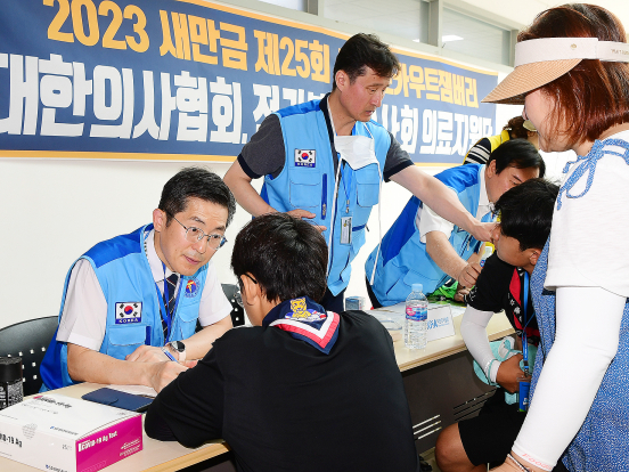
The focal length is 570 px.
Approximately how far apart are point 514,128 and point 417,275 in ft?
3.65

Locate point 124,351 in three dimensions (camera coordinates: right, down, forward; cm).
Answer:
(-57, 35, 170)

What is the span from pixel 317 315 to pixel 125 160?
2.08 metres

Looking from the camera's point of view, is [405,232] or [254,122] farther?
[254,122]

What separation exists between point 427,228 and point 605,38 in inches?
61.6

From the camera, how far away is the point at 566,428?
2.49ft

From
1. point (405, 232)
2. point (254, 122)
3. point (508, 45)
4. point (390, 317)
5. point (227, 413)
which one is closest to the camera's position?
point (227, 413)

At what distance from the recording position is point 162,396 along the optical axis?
116cm

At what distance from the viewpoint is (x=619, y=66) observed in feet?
2.78

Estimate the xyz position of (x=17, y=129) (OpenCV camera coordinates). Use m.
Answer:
(-1.29, -0.46, 2.45)

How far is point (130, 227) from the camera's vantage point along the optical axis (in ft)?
9.81

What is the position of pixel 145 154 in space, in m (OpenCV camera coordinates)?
(-0.87, -0.42, 2.89)

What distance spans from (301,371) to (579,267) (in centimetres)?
51

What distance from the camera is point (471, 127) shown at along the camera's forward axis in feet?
16.7

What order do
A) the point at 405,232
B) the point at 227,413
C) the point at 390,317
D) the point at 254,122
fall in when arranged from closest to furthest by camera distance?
the point at 227,413
the point at 390,317
the point at 405,232
the point at 254,122

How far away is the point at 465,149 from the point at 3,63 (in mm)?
3731

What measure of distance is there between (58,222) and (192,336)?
1.26 m

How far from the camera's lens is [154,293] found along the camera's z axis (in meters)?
1.73

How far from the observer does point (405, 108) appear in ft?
14.3

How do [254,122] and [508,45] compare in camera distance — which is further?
[508,45]

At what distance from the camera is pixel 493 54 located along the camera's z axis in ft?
18.6

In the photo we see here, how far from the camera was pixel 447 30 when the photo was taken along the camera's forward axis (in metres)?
5.02

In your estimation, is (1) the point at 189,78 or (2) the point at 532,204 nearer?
(2) the point at 532,204
